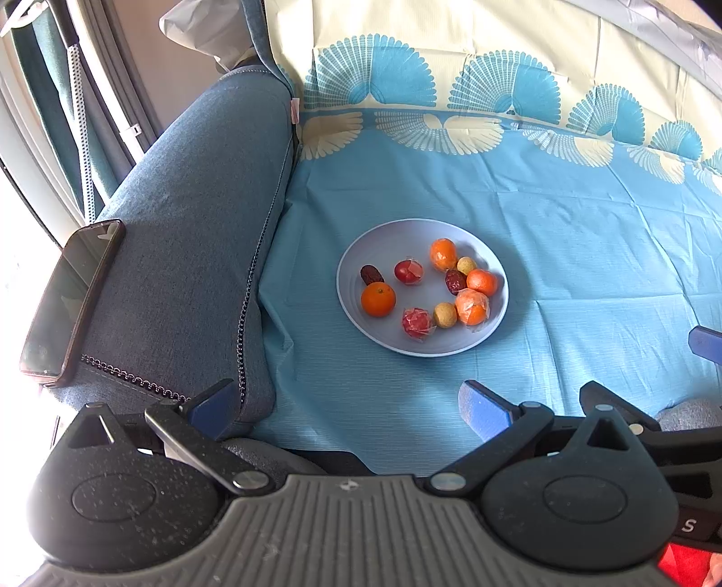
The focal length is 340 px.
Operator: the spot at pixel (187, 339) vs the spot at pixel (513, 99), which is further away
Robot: spot at pixel (513, 99)
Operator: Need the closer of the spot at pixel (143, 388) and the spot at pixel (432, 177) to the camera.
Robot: spot at pixel (143, 388)
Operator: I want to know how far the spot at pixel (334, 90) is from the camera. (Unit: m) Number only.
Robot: 0.574
